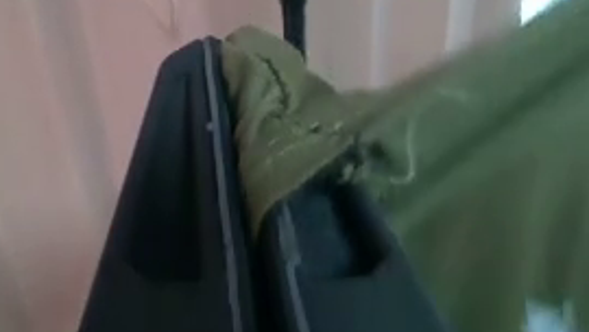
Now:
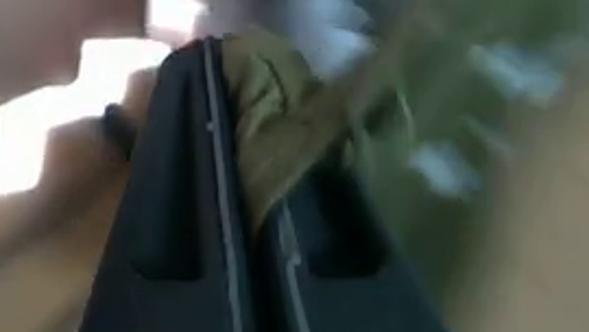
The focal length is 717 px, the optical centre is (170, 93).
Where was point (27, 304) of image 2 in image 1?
out of view
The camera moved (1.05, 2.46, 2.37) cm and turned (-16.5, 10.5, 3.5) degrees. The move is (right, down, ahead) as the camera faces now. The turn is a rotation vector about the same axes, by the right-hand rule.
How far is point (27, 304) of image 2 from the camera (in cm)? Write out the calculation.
Same point in image 1: out of view, so can't triangulate
Depth by eye ≈ 106.7 cm
